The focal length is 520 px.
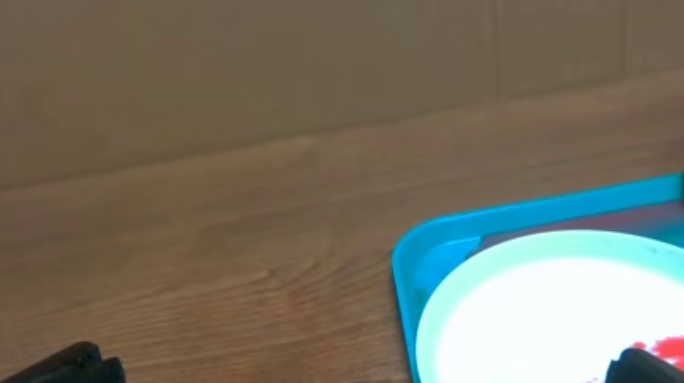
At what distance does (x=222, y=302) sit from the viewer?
38.6 cm

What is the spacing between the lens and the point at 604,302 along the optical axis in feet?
0.990

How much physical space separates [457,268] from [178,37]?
42.3cm

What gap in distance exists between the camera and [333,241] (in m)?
0.425

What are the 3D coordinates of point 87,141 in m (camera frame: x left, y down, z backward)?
(0.312, -0.062, -0.643)

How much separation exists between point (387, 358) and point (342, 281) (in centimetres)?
8.1

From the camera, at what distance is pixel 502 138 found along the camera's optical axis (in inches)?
20.56

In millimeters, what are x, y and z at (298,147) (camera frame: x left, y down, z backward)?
(50, -51, -600)

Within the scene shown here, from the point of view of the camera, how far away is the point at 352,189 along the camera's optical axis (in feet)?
1.613

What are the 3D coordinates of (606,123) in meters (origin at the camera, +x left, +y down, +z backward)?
(-0.264, -0.068, -0.506)

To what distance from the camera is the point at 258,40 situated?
583mm

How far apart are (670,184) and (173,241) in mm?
414

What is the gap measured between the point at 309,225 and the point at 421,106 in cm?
24.7

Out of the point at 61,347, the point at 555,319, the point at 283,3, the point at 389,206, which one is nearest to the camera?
the point at 555,319

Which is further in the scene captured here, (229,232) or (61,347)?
(229,232)

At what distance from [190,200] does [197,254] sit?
4.08 inches

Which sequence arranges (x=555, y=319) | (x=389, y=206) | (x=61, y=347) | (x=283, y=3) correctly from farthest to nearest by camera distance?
1. (x=283, y=3)
2. (x=389, y=206)
3. (x=61, y=347)
4. (x=555, y=319)

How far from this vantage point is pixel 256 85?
608 millimetres

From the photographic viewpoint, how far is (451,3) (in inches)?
22.18

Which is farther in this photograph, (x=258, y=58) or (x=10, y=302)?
(x=258, y=58)

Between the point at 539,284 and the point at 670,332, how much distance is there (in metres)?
0.075

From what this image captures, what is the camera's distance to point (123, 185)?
601 millimetres

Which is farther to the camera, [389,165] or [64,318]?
[389,165]
